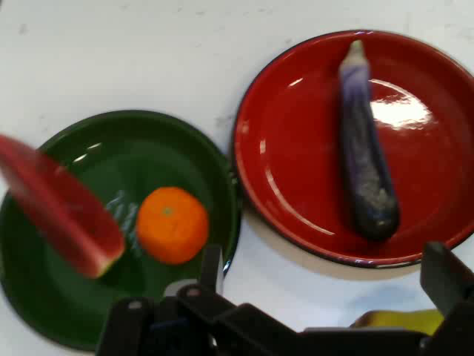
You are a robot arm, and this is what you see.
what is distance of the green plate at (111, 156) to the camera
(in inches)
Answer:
18.0 inches
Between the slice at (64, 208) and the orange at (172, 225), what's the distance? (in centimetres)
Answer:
8.8 centimetres
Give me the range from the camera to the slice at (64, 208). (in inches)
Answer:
14.5 inches
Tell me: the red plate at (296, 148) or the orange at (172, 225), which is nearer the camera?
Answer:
The orange
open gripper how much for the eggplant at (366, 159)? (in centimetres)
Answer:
3.6 centimetres
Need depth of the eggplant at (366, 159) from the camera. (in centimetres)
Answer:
39.6 centimetres
